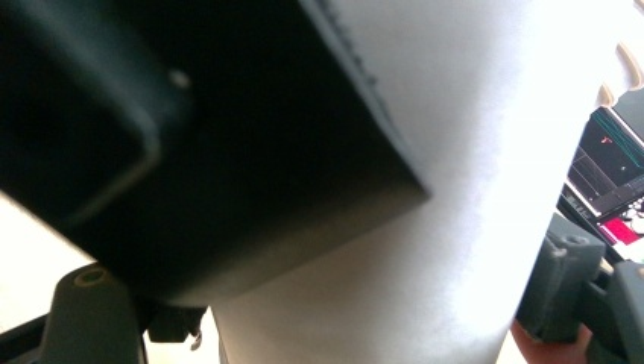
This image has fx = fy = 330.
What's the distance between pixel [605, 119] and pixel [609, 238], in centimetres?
60.3

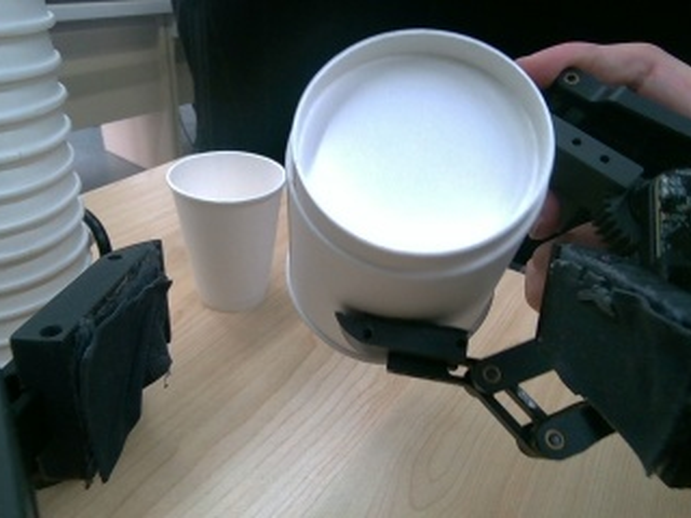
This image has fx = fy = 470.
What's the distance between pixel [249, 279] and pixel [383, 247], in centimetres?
27.3

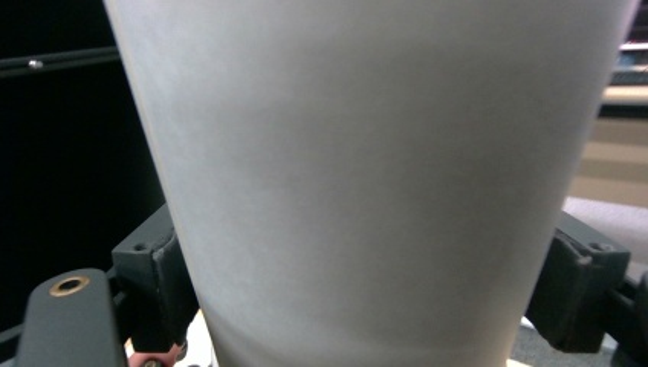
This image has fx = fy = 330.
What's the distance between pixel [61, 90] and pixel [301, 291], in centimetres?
110.8

